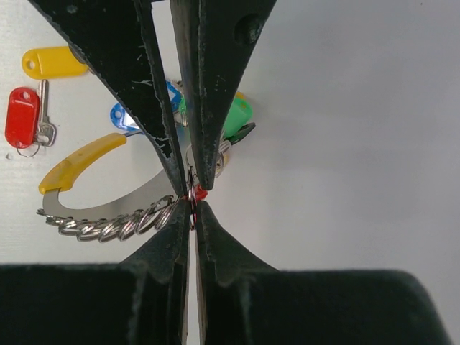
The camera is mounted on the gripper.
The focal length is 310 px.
Q: The red-tagged key seen at (x=23, y=100) would vanish from the frame earliest under a pan in which direction, right or left?
A: Right
Q: Imagine arms parked at each side of the frame. Which arm, right or left, would need to stretch less to reach the yellow-tagged key seen at (x=49, y=62)?
A: Left
